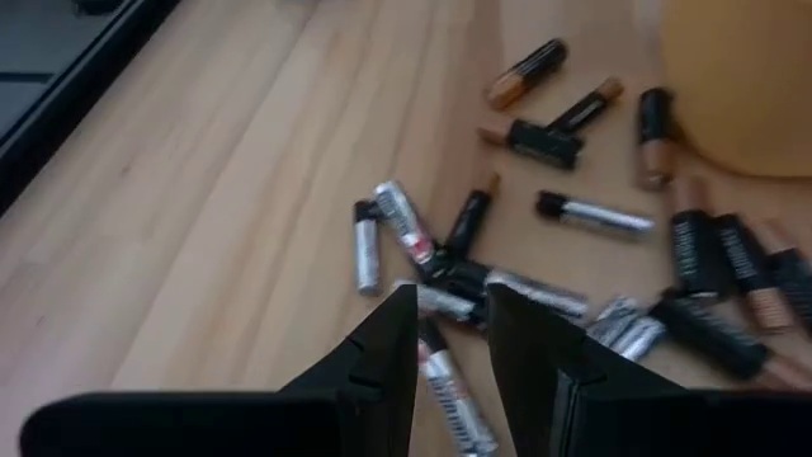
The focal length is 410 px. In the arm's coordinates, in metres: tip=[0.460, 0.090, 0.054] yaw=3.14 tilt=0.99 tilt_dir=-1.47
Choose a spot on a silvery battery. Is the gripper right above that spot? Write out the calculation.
Silvery battery: pixel (443, 380)
Spot straight below the gripper: (457, 357)
Gap right in the image ~ -0.005 m
Gap up in the image ~ -0.008 m
Image right, in the arm's axes = (cos(yaw), sin(yaw)) = (cos(3.14), sin(3.14)) = (-1.000, 0.002)
Image up, in the arm's axes = (-sin(yaw), cos(yaw)) = (-0.002, -1.000)
Move = gap right * image right + gap up * image up = -0.005 * (-1.000, 0.002) + (-0.008) * (-0.002, -1.000) = (0.005, 0.008) m
New position = tip + move = (0.460, 0.090) + (0.005, 0.008) = (0.465, 0.098) m
Distance to move = sqrt(0.005**2 + 0.008**2) = 0.009 m
Lined up (within 0.02 m)? 0.009 < 0.02, so yes
